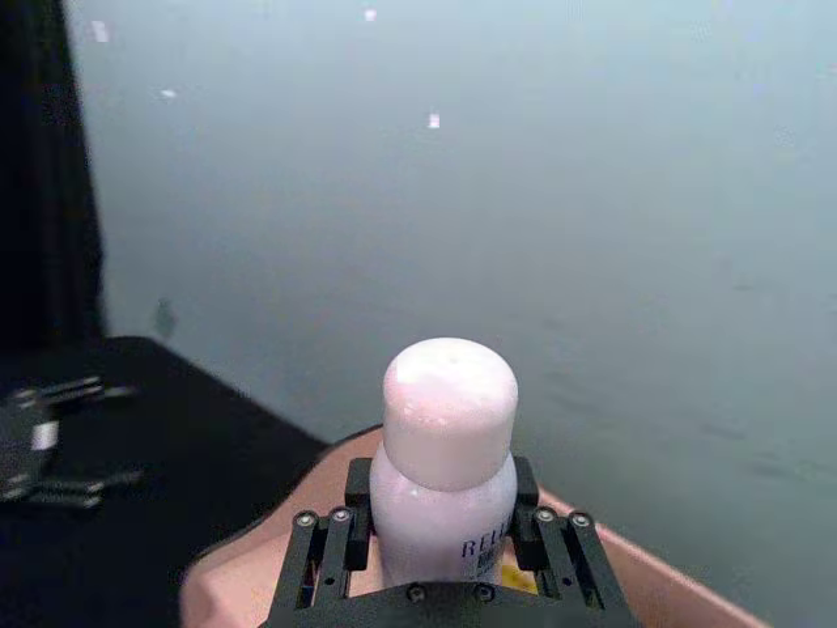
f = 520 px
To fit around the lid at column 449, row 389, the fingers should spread 0.031 meters.
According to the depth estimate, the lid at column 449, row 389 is 0.120 meters from the camera.
